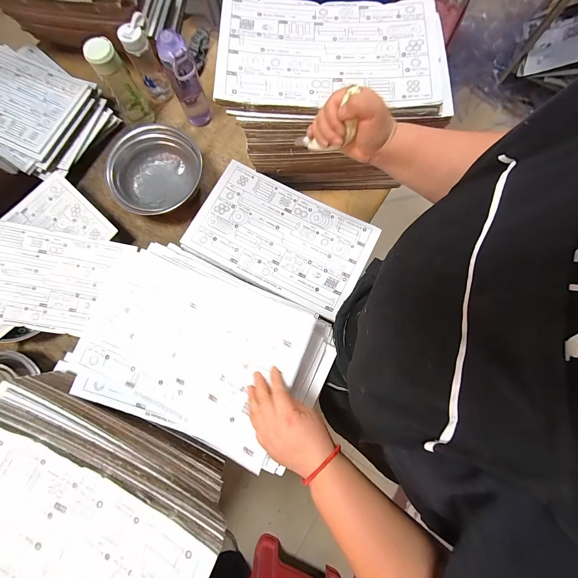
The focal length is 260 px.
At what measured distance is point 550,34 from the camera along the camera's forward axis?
136.5 cm

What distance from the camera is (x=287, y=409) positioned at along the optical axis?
0.337 metres

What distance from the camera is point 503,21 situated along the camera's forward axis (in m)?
1.739

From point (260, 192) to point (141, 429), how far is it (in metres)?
0.547

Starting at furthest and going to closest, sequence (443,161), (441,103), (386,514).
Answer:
(441,103)
(443,161)
(386,514)

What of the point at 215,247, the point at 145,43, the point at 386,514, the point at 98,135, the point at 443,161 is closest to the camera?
the point at 386,514

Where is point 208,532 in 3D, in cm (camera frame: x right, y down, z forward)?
(-10.4, 31.6, 33.4)

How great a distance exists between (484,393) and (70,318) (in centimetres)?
79.1

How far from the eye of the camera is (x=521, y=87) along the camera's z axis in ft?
5.240

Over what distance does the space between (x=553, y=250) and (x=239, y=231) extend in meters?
0.534

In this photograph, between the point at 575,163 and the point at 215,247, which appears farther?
the point at 215,247

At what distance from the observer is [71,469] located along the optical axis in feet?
1.154

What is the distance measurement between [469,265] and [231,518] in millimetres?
1521

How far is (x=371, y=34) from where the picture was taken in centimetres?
48.0

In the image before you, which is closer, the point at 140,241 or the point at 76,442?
the point at 76,442

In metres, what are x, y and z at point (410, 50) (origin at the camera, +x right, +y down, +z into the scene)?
(0.220, -0.430, 0.466)

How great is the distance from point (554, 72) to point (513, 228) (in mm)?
2056

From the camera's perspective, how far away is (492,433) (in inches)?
5.51

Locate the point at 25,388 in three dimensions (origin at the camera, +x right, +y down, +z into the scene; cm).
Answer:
(-43.1, 16.3, 42.2)

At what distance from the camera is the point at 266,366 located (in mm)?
408

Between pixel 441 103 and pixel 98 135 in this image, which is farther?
pixel 98 135

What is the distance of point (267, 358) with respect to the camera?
412 millimetres

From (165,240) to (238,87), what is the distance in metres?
0.430
